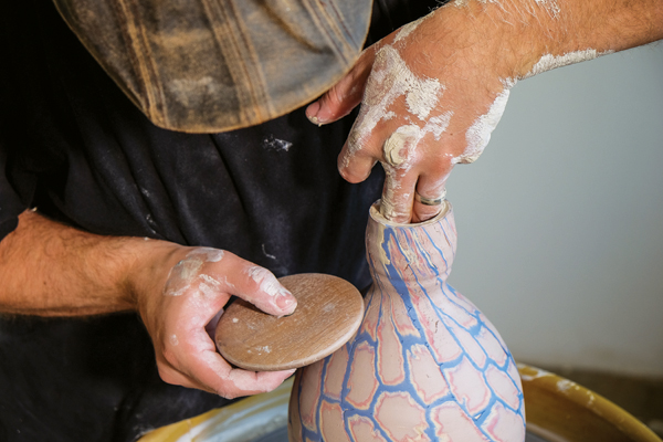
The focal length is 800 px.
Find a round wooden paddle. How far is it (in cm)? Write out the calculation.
Pixel: (293, 330)
Edge pixels: (219, 351), (362, 300)
Apparent span = sqrt((362 - 219)^2 + (351 - 300)^2) = 152 px
Physical span: about 10.0 cm
Depth = focal length * physical span / apparent span = 800 * 10.0 / 152 = 52.6 cm
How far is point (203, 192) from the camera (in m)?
0.661
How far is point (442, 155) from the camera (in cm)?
51.4
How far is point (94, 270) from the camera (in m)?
0.674
